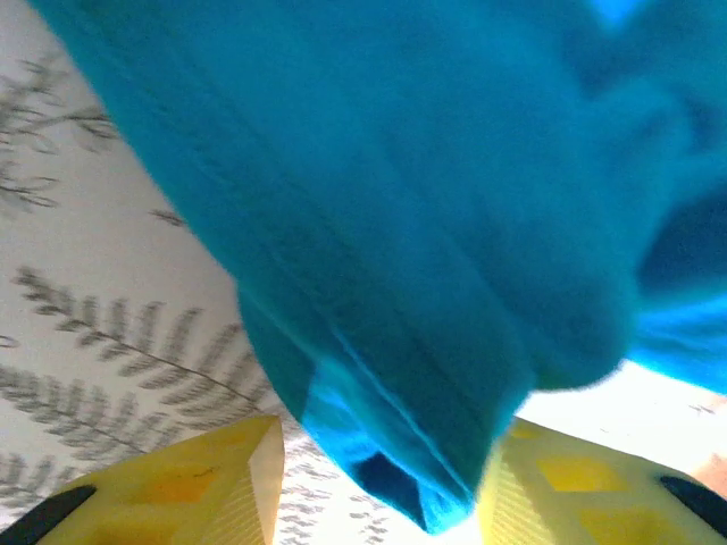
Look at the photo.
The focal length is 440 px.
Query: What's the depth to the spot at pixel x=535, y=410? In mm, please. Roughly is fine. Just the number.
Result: 116
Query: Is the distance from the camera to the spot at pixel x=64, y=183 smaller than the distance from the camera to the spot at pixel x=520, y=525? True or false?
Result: False.
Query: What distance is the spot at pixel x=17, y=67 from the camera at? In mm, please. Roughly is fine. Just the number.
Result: 79
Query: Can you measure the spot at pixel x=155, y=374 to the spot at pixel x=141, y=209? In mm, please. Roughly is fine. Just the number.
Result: 35
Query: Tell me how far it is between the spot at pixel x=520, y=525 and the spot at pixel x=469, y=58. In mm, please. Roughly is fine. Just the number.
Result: 78
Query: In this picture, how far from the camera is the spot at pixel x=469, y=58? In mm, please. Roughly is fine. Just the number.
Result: 82
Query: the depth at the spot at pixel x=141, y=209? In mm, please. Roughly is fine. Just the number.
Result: 88
